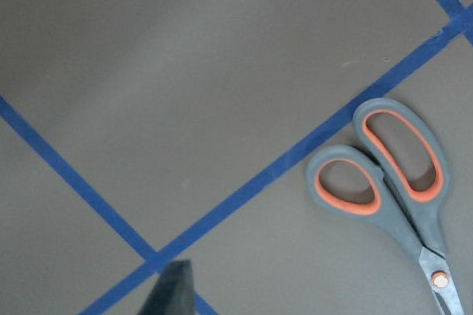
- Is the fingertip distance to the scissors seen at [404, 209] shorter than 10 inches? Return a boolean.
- True
